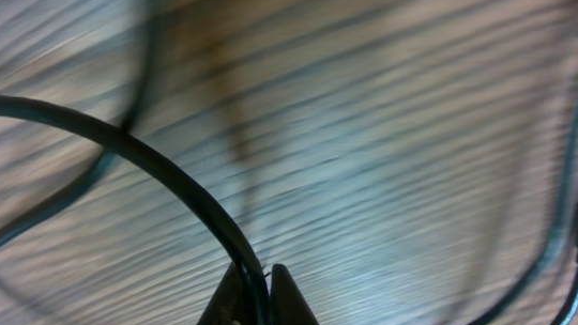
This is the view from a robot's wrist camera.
the camera and the spot at pixel <564, 319> less than 3.8 inches apart? (Y/N)
N.
Is the spot at pixel <279, 76> or is the spot at pixel <381, 211> the farther one from the camera? Reply in plain English.
The spot at pixel <381, 211> is further away.
what depth is the spot at pixel <515, 97> at
Roughly is fine. Reply in plain English.
4 inches from the camera.
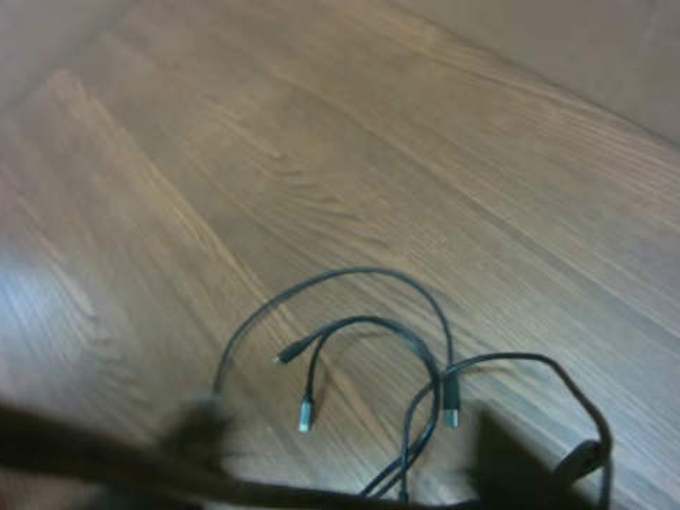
the camera and the spot at pixel <429, 72> less than 11 inches apart? (Y/N)
N.
Is the spot at pixel <105, 155> or is the spot at pixel <608, 95> the farther one from the camera? Reply in plain English.
The spot at pixel <105, 155> is further away.
what depth is the spot at pixel <463, 489> at
Roughly is fine. Reply in plain English.
14 inches from the camera.
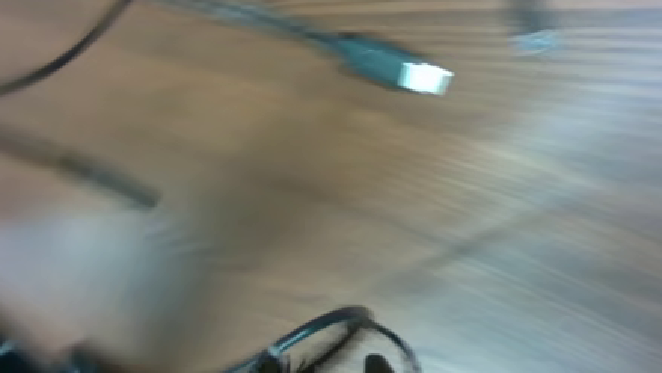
the camera and the spot at pixel <235, 124> less than 10 inches apart? (Y/N)
N.
Is the spot at pixel <609, 191> or is the spot at pixel <73, 147> the farther one from the camera? Reply in plain English.
The spot at pixel <73, 147> is further away.
what depth is the spot at pixel <246, 292> at
Roughly is fine. Reply in plain English.
18 inches from the camera.
